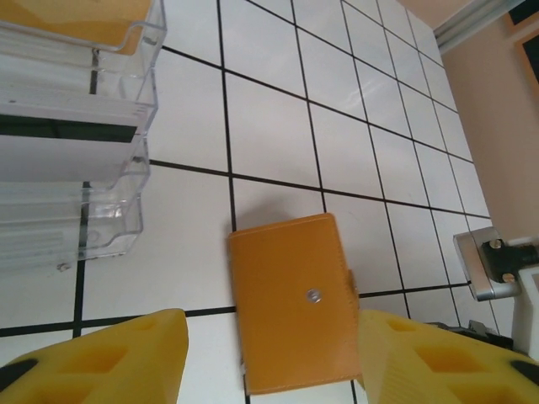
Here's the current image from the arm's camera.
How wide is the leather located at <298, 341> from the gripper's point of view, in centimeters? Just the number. 8.0
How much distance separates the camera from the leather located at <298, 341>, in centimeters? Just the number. 21.2
